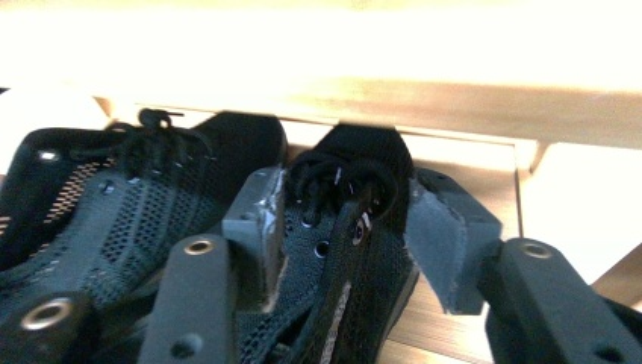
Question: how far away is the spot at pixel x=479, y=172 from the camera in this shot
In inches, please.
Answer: 10.7 inches.

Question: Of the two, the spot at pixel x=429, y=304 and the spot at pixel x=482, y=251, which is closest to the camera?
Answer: The spot at pixel x=482, y=251.

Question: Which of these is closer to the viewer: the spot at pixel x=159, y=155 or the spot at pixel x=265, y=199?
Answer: The spot at pixel x=265, y=199.

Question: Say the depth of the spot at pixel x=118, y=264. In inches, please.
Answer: 7.1 inches.

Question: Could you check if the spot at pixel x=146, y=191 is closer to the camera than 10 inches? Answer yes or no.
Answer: Yes.

